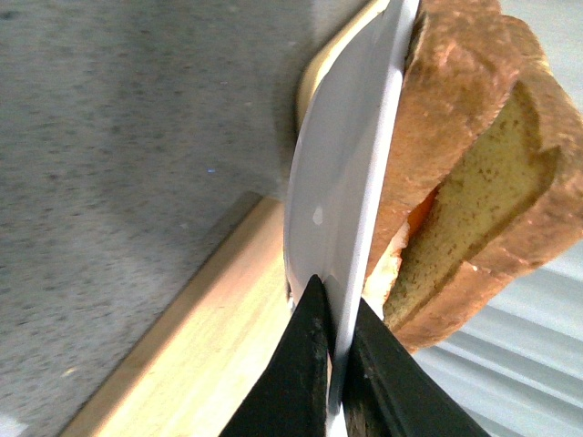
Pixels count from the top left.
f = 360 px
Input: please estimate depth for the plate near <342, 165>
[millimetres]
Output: 83 millimetres
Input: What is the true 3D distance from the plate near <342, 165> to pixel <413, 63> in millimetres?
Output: 25 millimetres
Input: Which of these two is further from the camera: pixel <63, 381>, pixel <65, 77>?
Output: pixel <63, 381>
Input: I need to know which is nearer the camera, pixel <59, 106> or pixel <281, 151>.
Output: pixel <59, 106>
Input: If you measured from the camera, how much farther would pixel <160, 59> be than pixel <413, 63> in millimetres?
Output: 78 millimetres
